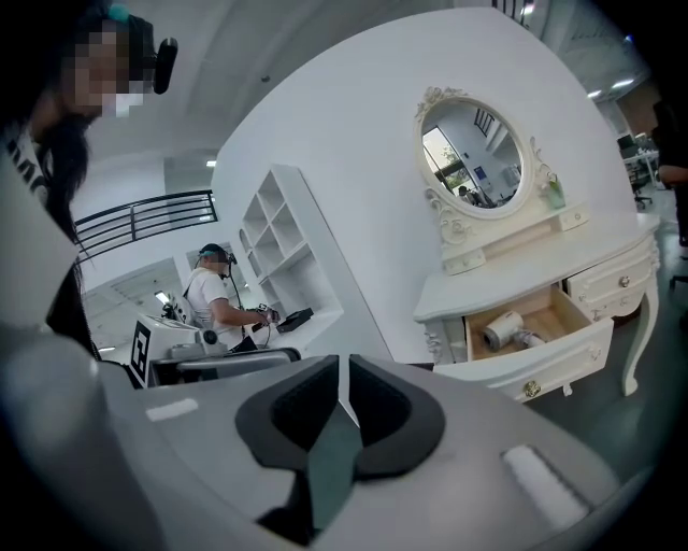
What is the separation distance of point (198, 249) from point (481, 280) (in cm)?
331.0

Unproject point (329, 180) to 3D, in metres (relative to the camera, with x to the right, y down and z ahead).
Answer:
(-0.105, -0.653, 1.018)

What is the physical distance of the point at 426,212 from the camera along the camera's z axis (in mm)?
754

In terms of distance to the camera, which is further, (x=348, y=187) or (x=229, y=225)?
(x=229, y=225)

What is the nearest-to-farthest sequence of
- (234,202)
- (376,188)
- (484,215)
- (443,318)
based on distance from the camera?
(443,318)
(484,215)
(376,188)
(234,202)

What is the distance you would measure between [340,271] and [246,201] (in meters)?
1.538

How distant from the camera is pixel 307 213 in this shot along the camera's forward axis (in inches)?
41.35

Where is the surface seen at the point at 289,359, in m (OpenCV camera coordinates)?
(-0.045, 0.069, 0.120)

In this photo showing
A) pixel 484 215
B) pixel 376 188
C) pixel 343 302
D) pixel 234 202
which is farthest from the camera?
pixel 234 202

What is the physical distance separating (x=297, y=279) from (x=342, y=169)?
1006 mm

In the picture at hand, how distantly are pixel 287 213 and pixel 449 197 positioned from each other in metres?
0.996

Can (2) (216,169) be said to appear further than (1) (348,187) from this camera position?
Yes

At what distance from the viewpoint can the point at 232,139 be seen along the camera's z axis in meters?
1.546

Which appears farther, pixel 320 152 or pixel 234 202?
pixel 234 202

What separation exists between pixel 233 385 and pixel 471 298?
0.567 metres

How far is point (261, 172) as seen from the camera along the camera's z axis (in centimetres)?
138.5

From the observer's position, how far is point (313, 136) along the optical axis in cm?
95.8

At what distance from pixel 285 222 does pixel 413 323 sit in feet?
3.855

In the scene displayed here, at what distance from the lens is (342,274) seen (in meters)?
1.092

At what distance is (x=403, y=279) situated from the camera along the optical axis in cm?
95.4

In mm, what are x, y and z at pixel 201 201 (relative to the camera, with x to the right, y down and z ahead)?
(-2725, -1402, 2338)

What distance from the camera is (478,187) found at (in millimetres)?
577

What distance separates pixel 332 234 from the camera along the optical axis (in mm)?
1147
